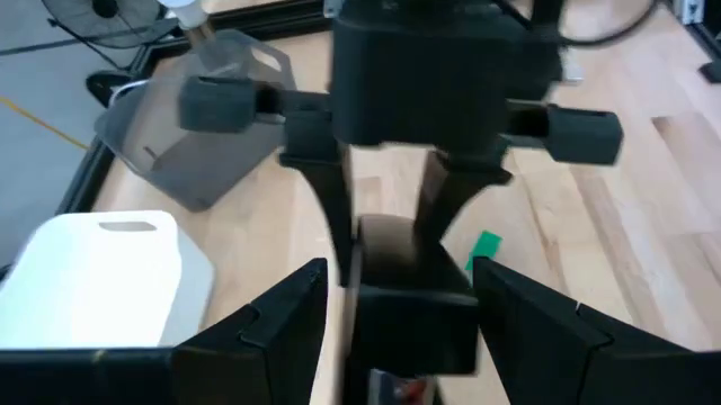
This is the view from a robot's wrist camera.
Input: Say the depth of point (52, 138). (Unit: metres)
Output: 1.894
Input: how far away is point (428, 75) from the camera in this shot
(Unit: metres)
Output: 0.091
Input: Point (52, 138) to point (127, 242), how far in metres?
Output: 2.122
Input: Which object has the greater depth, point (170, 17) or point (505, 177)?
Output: point (170, 17)
